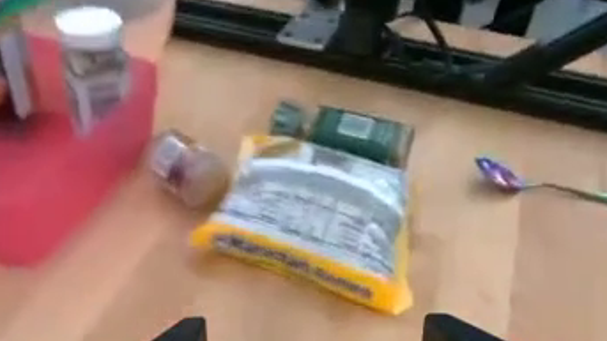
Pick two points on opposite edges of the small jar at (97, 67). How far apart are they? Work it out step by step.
Real span ≈ 4.6 cm
Endpoints: (63, 73), (128, 62)
Span in the image = √((128 − 63)² + (73 − 62)²) = 66 px
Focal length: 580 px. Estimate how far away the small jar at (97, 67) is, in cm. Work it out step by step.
Depth = focal length × real span / span in the image = 580 × 4.6 / 66 = 40.4 cm
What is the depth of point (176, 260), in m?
0.384
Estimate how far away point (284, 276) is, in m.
0.377
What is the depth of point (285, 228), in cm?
36.0
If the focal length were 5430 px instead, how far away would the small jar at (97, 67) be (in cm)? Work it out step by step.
Depth = focal length × real span / span in the image = 5430 × 4.6 / 66 = 378.5 cm
